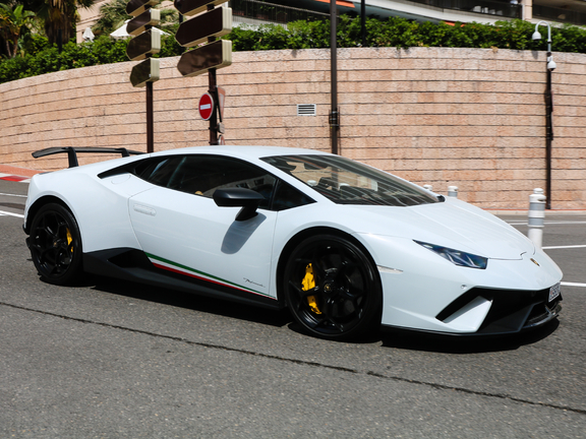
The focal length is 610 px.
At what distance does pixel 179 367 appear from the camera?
3.21m

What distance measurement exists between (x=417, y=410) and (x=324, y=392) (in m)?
0.45

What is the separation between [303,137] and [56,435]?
15737 millimetres

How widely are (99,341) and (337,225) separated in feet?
5.13

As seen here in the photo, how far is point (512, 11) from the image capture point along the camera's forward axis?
3479cm

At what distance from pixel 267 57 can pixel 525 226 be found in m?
9.53

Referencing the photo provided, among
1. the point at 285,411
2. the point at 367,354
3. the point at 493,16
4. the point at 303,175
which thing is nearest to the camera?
the point at 285,411

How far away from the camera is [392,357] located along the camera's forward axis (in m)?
3.42

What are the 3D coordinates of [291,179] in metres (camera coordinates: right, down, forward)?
(-0.01, -0.26, 4.04)

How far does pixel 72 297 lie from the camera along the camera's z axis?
4.67 m

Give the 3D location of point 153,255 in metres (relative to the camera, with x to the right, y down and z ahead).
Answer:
(-1.01, 0.26, 4.41)

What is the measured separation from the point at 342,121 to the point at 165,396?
15252 mm

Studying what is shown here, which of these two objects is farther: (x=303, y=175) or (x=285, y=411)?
(x=303, y=175)

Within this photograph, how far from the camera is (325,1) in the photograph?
32552 mm

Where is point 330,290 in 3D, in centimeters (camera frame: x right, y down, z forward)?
(22, 42, 363)

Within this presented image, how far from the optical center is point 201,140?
60.5ft

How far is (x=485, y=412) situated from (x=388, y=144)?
15.1 metres

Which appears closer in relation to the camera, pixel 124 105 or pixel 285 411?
pixel 285 411

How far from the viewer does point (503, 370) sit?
3.21 meters

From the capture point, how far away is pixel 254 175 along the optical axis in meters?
4.20

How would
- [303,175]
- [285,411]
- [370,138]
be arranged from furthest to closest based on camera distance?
[370,138]
[303,175]
[285,411]

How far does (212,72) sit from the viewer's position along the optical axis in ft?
37.8
